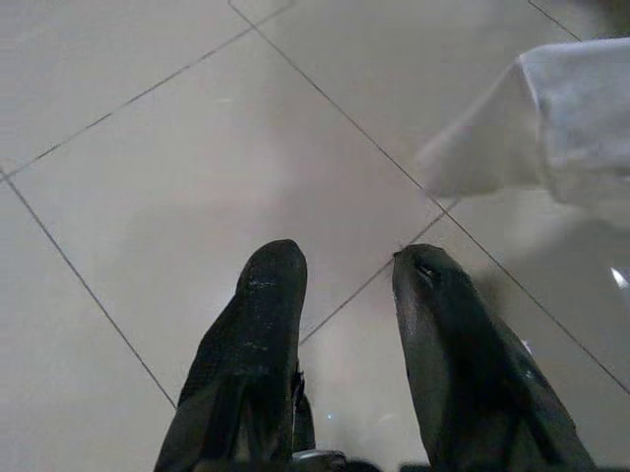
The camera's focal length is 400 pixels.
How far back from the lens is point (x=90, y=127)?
74.0 cm
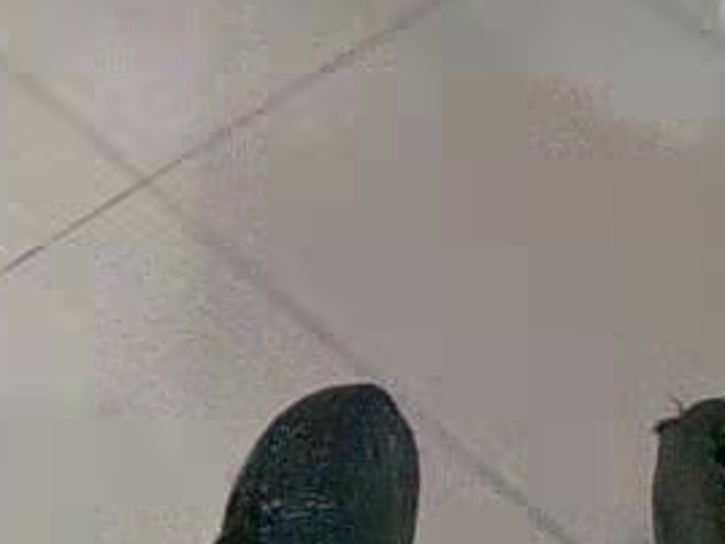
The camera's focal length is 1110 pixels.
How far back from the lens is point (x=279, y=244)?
92.2 cm
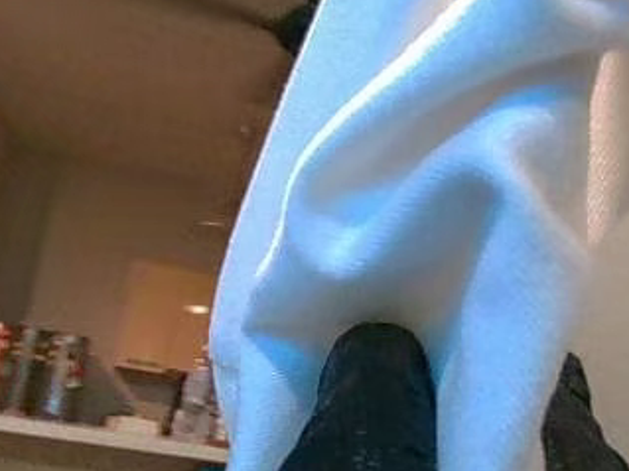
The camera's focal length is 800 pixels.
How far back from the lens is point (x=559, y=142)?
6.8 cm
